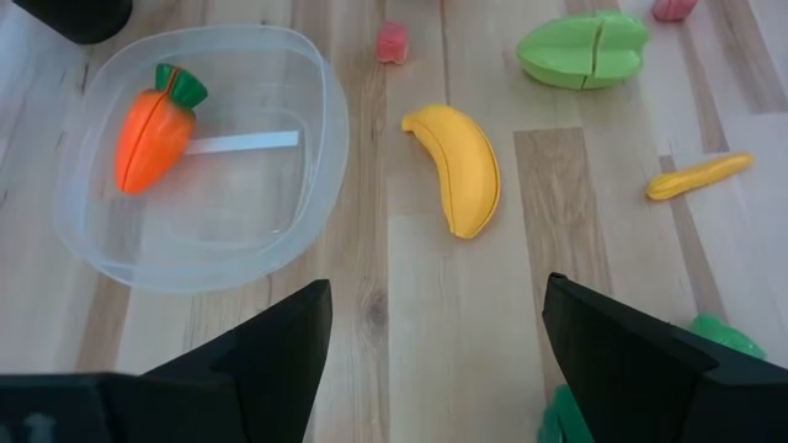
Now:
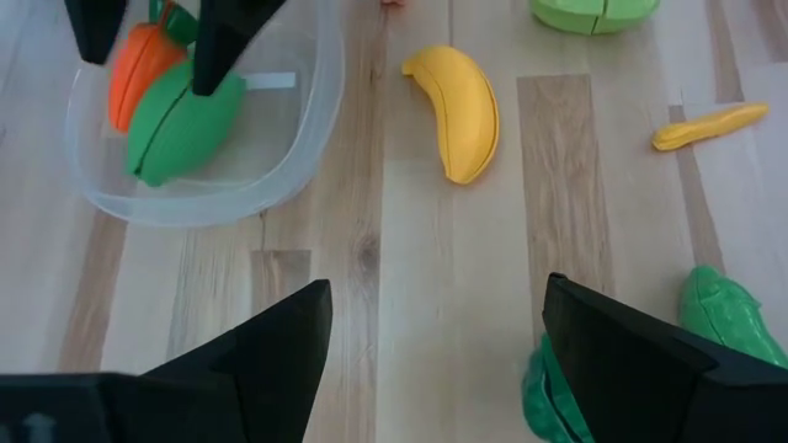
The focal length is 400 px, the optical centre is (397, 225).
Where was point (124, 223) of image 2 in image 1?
[128, 288]
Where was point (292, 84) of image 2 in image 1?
[295, 142]
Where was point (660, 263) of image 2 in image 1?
[664, 312]
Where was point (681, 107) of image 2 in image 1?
[671, 157]
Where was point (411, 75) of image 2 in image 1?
[411, 131]
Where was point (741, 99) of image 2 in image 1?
[726, 149]
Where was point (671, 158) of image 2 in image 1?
[666, 207]
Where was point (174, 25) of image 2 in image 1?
[180, 90]
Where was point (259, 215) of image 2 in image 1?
[266, 278]
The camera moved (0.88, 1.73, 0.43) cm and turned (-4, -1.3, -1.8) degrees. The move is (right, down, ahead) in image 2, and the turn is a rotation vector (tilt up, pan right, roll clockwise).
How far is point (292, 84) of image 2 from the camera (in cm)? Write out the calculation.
Match in image 1: (295, 142)
Lens distortion: small
Corrected for the turn = (295, 142) rotated by (4, 1.3, 1.8) degrees = (306, 110)
Shift in y = 110 - 84 = 26 px
Pixels from centre = 110 - 225 = -115 px
Depth = (focal length * move down - pixels from centre * move ahead) / shift = (400 * 1.73 - (-115) * 0.43) / 26 = (692 - (-49.45)) / 26 = 741.45 / 26 = 28.5 cm
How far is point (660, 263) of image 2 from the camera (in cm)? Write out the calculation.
Match in image 1: (664, 312)
Lens distortion: small
Corrected for the turn = (664, 312) rotated by (4, 1.3, 1.8) degrees = (671, 293)
Shift in y = 293 - 263 = 30 px
Pixels from centre = 293 - 225 = 68 px
Depth = (focal length * move down - pixels from centre * move ahead) / shift = (400 * 1.73 - 68 * 0.43) / 30 = (692 - 29.24) / 30 = 662.76 / 30 = 22.1 cm
